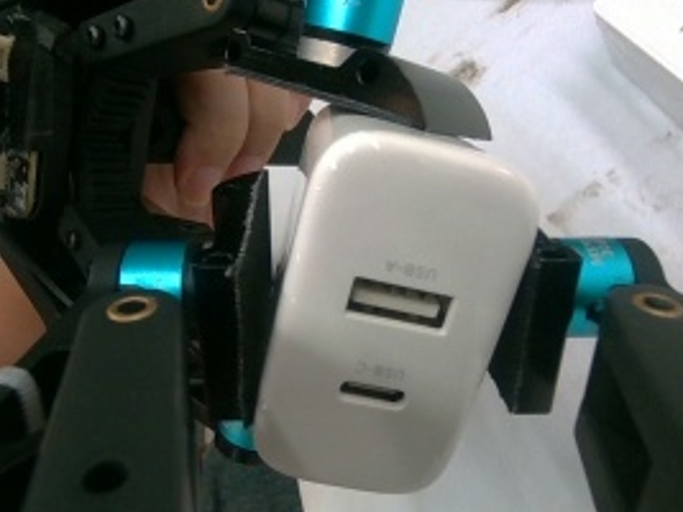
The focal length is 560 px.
Prompt: Any idea how far the spot at x=487, y=267 is from the spot at x=226, y=113 in metres? Round it.
Response: 0.10

Prompt: For this image, determine the depth of the spot at x=569, y=249. Measure in metres. Round it.
Response: 0.09

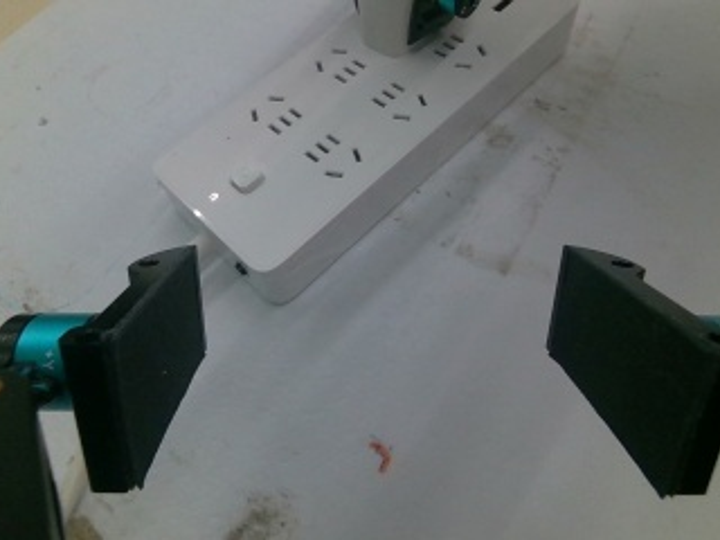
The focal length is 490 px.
Prompt: Any idea how far the spot at x=471, y=439 is from the spot at x=518, y=142 in metres? Round it.
Response: 0.14

Prompt: For this image, determine the depth of the spot at x=518, y=142. Measure in metres. Round it.
Response: 0.24

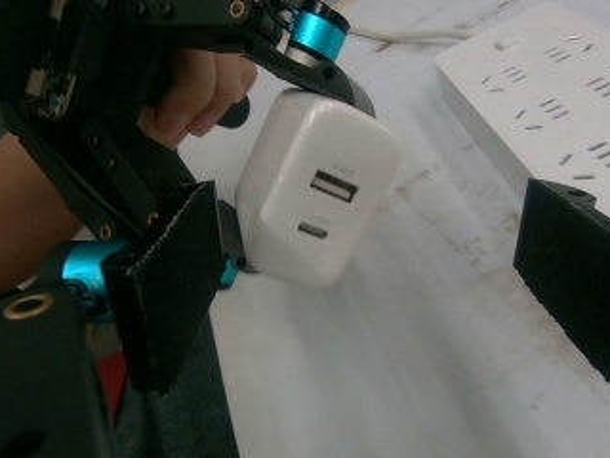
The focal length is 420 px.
Prompt: Any idea how far the spot at x=410, y=199 is from the spot at x=58, y=149 in metres? Round it.
Response: 0.18

Prompt: For this image, determine the depth of the spot at x=513, y=105. Measure in metres. Round it.
Response: 0.21

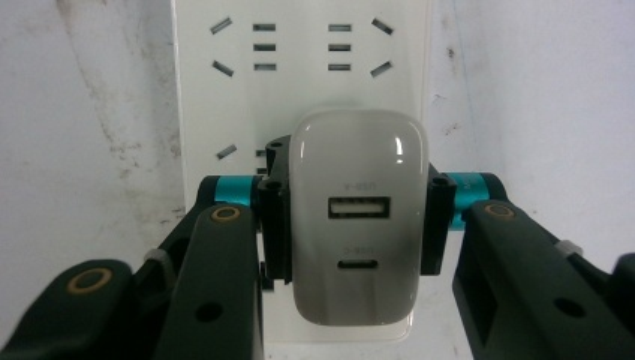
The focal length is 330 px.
Prompt: Any idea how far the spot at x=77, y=192 is from the spot at x=468, y=311 in metres? Round it.
Response: 0.16

Prompt: For this image, determine the depth of the spot at x=77, y=192. Measure in metres. Round it.
Response: 0.15

